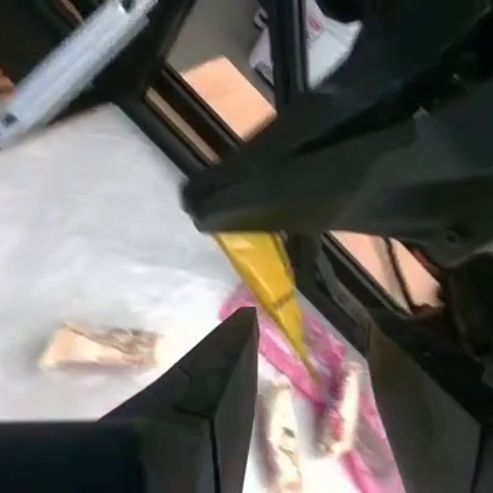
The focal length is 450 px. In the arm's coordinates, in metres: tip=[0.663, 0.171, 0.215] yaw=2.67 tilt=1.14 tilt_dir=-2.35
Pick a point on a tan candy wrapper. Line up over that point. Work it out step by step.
Tan candy wrapper: pixel (81, 347)
Going straight down, the gripper lands at: (303, 329)
Error right in the picture: about -0.021 m
Error up in the picture: about 0.063 m, ignoring height (the point only appears below the landing spot because of the viewpoint)
Picture right, in the arm's axes = (cos(yaw), sin(yaw)) = (cos(2.67), sin(2.67)) = (-0.891, 0.454)
Picture up, in the arm's axes = (-sin(yaw), cos(yaw)) = (-0.454, -0.891)
Move = error right * picture right + error up * picture up = -0.021 * (-0.891, 0.454) + 0.063 * (-0.454, -0.891) = (-0.010, -0.066) m
Target = tip + move = (0.663, 0.171) + (-0.010, -0.066) = (0.653, 0.105) m
Length of the move = sqrt((-0.010)^2 + (-0.066)^2) = 0.067 m
Lined up before moving (within 0.02 m)? 0.067 >= 0.02, so no
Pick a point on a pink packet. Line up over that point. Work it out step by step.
Pink packet: pixel (370, 464)
Going straight down, the gripper lands at: (303, 329)
Error right in the picture: about 0.226 m
Error up in the picture: about 0.039 m, ignoring height (the point only appears below the landing spot because of the viewpoint)
Picture right, in the arm's axes = (cos(yaw), sin(yaw)) = (cos(2.67), sin(2.67)) = (-0.891, 0.454)
Picture up, in the arm's axes = (-sin(yaw), cos(yaw)) = (-0.454, -0.891)
Move = error right * picture right + error up * picture up = 0.226 * (-0.891, 0.454) + 0.039 * (-0.454, -0.891) = (-0.219, 0.068) m
Target = tip + move = (0.663, 0.171) + (-0.219, 0.068) = (0.444, 0.239) m
Length of the move = sqrt((-0.219)^2 + 0.068^2) = 0.229 m
Lined up before moving (within 0.02 m)? 0.229 >= 0.02, so no
